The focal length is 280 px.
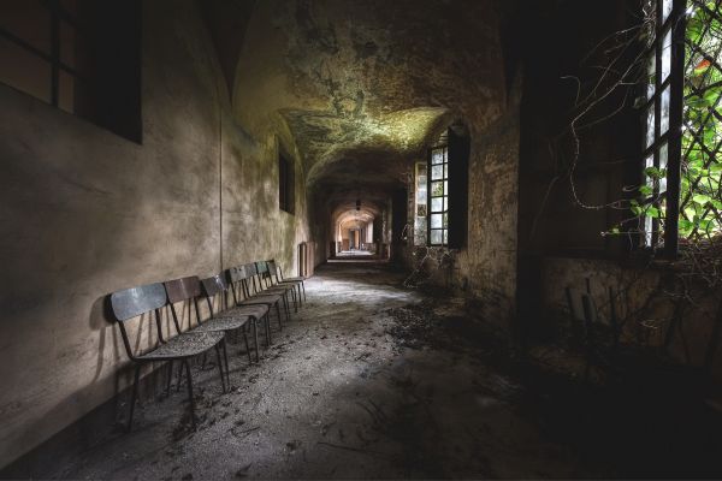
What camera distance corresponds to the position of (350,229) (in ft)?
115

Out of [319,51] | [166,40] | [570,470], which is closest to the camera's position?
[570,470]

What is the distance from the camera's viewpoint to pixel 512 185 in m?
3.61

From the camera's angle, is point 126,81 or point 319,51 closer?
point 126,81

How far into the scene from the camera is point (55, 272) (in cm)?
168

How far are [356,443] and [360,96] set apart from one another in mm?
5398

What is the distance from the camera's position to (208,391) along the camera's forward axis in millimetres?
2400

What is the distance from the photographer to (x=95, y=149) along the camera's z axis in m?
1.92

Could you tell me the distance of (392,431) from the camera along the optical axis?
6.19 feet

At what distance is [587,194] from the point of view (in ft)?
10.0

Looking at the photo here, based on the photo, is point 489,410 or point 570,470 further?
point 489,410

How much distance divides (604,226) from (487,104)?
7.76 feet

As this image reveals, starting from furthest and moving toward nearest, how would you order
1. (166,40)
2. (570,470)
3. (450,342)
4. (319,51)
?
(319,51)
(450,342)
(166,40)
(570,470)

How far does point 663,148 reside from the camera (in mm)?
2148

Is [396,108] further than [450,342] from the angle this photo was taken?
Yes

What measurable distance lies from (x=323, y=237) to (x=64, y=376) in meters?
12.1

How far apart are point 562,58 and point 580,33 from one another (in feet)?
0.82

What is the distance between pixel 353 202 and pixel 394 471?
1549 centimetres

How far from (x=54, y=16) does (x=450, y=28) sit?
3915 millimetres

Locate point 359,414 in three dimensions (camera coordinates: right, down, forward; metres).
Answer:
(-0.01, 1.30, 2.07)

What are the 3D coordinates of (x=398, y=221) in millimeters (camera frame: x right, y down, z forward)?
(1677, -825, 12227)

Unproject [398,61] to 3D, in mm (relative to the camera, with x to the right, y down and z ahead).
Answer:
(597, -2817, 4355)

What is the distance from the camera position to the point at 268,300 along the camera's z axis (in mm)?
3744
